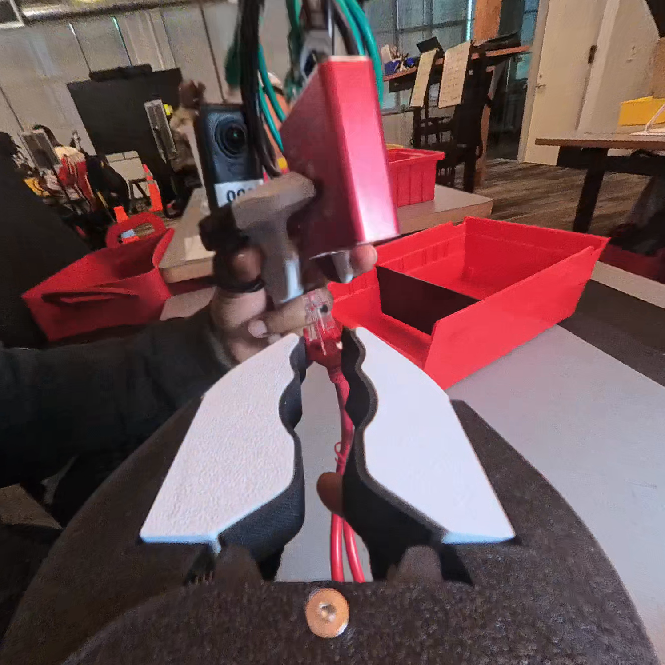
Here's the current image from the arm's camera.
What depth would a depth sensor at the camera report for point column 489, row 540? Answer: 6.0 cm
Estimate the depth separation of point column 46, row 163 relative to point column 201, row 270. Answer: 278.5 cm
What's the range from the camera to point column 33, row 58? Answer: 519.0 cm
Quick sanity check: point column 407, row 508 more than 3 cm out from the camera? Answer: Yes
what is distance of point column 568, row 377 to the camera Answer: 38.8 cm
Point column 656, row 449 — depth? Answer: 29.8 cm
